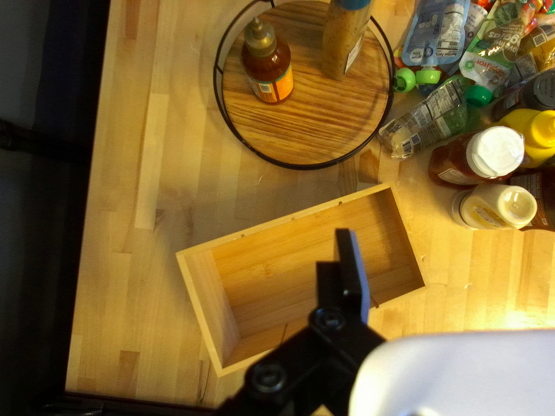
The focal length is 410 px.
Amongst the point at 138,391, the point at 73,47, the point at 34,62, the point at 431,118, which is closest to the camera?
the point at 431,118

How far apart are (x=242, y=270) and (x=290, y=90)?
25.2 centimetres

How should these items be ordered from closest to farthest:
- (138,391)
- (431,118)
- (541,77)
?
(541,77)
(431,118)
(138,391)

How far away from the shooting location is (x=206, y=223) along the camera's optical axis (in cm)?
58.5

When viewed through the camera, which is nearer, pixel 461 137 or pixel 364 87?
pixel 461 137

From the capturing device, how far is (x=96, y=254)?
0.598 meters

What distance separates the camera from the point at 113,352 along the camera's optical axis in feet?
1.937

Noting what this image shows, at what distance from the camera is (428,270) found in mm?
553

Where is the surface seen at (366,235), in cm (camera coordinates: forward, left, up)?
(55.4, -12.4, -3.8)

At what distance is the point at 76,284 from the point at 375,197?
1.478 feet

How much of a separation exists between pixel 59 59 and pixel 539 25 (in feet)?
2.561

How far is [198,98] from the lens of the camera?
0.592 meters

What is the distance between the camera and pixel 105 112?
0.604m

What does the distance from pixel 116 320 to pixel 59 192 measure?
0.316 metres

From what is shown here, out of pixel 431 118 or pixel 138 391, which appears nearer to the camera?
pixel 431 118

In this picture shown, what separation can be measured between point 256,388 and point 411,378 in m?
0.037

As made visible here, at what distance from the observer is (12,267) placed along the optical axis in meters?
0.680

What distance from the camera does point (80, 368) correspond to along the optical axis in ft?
1.949

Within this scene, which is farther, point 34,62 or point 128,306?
point 34,62

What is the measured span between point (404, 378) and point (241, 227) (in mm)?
515

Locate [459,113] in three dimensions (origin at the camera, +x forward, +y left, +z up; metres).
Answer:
(0.537, -0.248, 0.129)

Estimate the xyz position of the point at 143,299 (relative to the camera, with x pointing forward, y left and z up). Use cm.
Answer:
(58.9, 18.9, -13.1)

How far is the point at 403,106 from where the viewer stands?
0.557 metres
